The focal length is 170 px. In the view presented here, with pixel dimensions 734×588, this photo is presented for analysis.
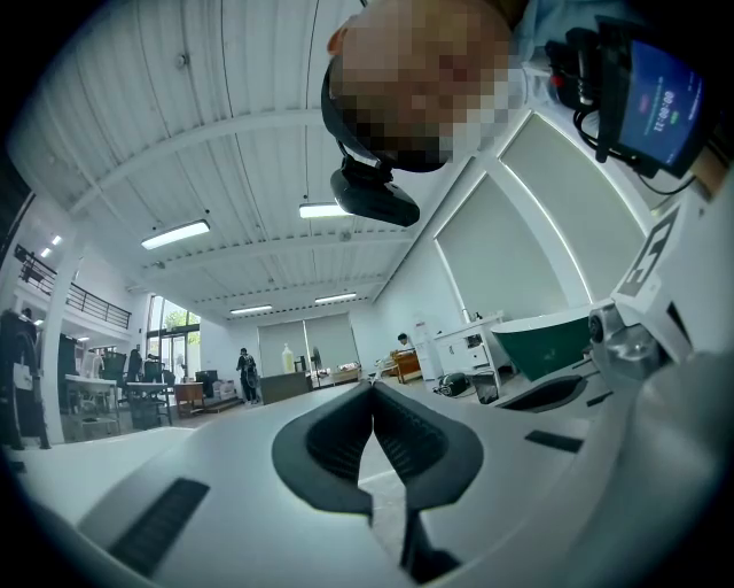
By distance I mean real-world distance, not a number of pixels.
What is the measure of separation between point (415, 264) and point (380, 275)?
140.9 centimetres

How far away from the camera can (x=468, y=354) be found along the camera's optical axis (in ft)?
6.64

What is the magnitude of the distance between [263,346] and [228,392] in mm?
1699

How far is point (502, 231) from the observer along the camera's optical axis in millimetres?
1913

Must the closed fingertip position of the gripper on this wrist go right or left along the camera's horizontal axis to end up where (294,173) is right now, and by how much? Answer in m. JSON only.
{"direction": "left", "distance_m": 0.930}

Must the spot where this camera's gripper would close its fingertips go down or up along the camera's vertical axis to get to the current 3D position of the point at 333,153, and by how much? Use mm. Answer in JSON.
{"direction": "up", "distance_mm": 1680}

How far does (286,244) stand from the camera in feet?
8.74

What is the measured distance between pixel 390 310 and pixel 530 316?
12.083 ft

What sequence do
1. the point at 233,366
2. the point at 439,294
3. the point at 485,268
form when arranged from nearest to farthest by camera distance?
1. the point at 485,268
2. the point at 439,294
3. the point at 233,366

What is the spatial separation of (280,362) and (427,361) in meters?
4.10

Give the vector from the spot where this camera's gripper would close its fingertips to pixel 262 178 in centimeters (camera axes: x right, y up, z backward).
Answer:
(-130.1, 144.1, -152.6)

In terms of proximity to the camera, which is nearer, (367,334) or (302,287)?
(302,287)

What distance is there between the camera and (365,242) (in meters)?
3.05

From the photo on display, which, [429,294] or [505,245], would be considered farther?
[429,294]

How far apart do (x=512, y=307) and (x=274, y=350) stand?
5.68 metres

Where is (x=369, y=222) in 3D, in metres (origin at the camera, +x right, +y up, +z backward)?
(-0.019, 1.267, -2.875)

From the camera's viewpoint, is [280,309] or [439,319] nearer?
[439,319]

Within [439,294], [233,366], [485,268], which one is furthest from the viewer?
[233,366]

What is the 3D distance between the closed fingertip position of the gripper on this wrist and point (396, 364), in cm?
370.5

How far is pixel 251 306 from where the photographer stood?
14.052 ft

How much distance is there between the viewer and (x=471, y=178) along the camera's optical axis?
2050 millimetres

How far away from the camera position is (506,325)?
165.1 cm

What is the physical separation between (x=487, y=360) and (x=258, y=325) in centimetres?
572.1

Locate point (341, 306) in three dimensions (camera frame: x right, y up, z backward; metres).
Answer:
(-0.975, -0.356, -5.624)

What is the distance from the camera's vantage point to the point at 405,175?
215.2 centimetres

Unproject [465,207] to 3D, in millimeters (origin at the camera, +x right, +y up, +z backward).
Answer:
(1501, 1405, -2404)

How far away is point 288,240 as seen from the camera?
268.5cm
